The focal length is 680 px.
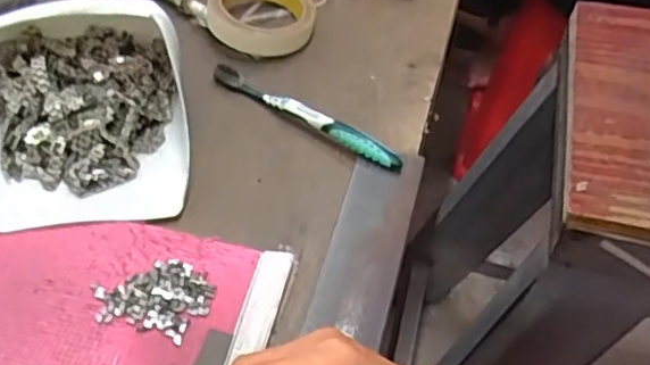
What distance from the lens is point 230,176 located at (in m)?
0.514

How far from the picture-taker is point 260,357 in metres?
0.358

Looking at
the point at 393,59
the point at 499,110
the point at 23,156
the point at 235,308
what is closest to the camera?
the point at 235,308

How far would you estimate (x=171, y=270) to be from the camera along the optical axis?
43.8 centimetres

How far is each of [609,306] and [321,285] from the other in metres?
0.296

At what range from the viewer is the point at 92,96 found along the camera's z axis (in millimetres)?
501

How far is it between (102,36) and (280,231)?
222mm

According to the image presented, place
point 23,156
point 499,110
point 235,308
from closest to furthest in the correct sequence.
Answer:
point 235,308
point 23,156
point 499,110

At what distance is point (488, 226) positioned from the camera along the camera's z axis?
1057 millimetres

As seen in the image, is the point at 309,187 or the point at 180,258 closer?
the point at 180,258

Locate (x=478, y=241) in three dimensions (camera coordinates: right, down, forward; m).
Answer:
(0.238, 0.092, 1.091)

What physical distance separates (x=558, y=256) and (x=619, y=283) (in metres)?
0.053

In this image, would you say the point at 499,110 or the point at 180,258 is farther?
the point at 499,110

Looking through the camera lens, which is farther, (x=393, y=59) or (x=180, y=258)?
(x=393, y=59)

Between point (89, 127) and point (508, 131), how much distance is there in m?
0.529

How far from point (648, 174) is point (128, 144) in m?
0.415

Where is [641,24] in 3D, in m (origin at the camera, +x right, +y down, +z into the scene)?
(0.315, -0.158, 0.718)

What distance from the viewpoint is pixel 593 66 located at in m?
0.667

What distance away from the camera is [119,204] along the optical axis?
1.585 feet

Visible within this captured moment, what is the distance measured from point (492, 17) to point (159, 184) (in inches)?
36.70

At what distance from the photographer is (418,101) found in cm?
58.0

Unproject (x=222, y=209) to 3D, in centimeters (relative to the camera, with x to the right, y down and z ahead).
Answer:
(-7.5, 2.0, 48.9)

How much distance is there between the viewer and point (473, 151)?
1442 mm
